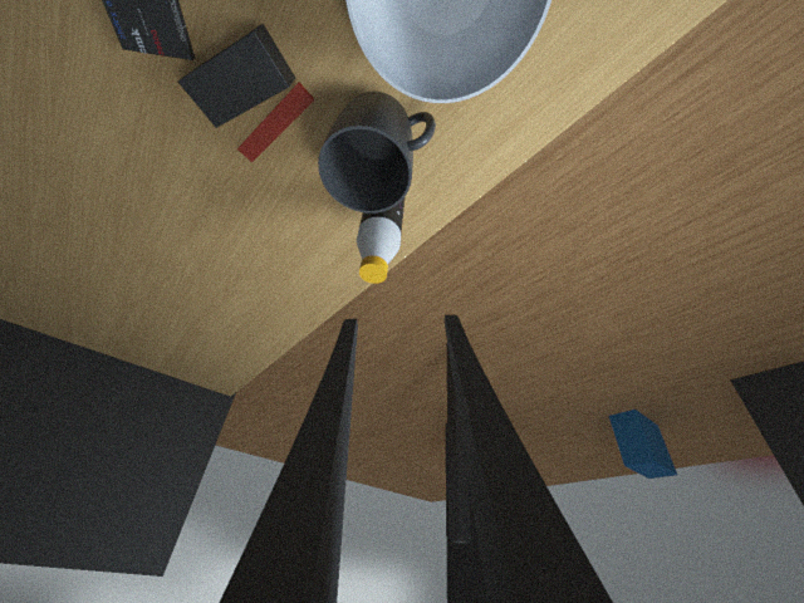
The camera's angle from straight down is 50 degrees.
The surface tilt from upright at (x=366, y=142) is 90 degrees.
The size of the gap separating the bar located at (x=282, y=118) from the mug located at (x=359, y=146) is 3 centimeters.
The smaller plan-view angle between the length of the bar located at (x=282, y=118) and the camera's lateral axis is 39 degrees.
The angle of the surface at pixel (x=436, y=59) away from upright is 36 degrees.
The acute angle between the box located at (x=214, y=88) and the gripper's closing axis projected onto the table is 24 degrees.
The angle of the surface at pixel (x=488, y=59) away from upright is 24 degrees.
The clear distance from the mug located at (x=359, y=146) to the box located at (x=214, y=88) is 6 centimeters.
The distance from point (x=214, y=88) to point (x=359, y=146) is 16 centimeters.
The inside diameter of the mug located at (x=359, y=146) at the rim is 9 centimeters.
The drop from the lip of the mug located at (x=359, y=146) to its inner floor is 10 centimeters.
